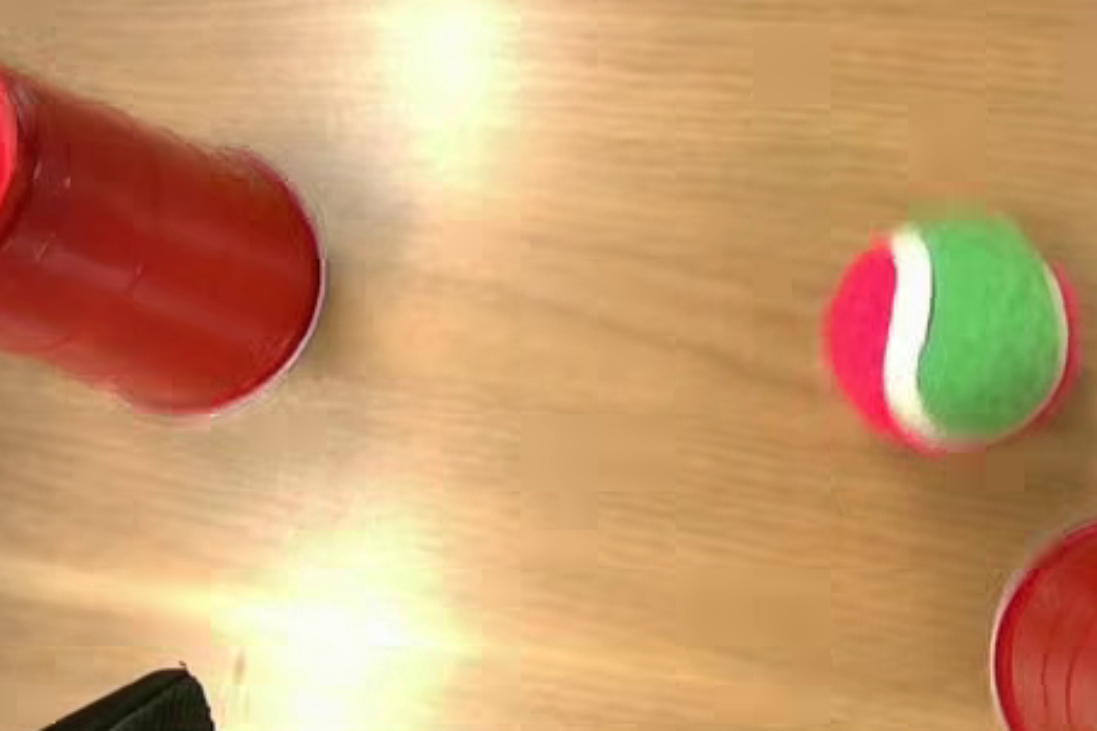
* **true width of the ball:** 61 millimeters
